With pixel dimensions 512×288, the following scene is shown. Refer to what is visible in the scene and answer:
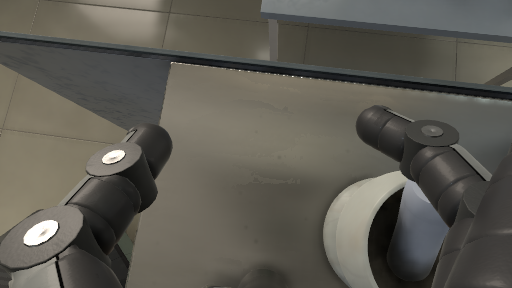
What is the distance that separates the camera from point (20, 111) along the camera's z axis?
1393 millimetres

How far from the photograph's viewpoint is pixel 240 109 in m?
0.46

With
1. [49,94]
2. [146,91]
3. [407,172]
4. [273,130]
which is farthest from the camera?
[49,94]

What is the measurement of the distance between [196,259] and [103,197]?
0.35 metres

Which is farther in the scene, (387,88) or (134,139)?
(387,88)

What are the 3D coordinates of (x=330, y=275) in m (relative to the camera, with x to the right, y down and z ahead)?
(0.092, 0.162, 0.408)

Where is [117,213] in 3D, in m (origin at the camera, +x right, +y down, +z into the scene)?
(-0.042, 0.021, 0.102)

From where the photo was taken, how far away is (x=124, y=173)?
10.9 centimetres

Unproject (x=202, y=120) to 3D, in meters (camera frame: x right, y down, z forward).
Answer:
(-0.073, -0.032, 0.455)

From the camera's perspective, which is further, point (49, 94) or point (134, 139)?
point (49, 94)

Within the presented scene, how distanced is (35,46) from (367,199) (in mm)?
517

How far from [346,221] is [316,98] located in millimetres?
196

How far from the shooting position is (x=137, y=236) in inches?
16.92

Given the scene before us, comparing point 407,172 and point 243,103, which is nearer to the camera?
point 407,172

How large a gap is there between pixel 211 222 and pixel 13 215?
1274 mm

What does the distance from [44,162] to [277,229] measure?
1.28 metres

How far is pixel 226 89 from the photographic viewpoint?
1.514 ft

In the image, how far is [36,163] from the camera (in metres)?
1.35

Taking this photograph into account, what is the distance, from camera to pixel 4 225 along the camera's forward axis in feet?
4.28

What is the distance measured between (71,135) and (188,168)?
3.729 ft

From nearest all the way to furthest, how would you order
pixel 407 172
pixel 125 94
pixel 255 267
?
pixel 407 172 → pixel 255 267 → pixel 125 94

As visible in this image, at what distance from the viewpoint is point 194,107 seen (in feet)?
1.51

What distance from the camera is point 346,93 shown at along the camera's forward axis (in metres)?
0.45
